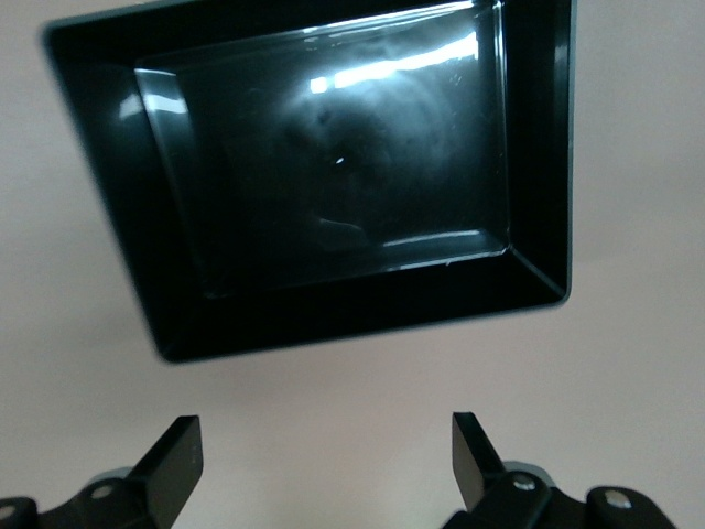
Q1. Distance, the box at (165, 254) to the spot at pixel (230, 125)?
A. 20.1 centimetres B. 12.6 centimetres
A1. B.

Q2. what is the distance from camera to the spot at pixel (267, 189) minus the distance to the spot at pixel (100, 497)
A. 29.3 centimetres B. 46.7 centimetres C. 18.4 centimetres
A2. A.

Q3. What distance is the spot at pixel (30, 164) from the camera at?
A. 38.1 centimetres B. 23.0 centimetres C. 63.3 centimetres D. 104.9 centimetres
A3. A.

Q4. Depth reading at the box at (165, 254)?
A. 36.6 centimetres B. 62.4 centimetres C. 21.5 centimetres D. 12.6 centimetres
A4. A.

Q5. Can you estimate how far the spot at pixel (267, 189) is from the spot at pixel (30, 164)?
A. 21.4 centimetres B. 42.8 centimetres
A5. A.

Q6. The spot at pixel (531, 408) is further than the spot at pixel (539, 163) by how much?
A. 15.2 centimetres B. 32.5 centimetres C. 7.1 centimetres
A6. A.

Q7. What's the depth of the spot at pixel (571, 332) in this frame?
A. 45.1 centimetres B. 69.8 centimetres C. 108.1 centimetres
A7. A.

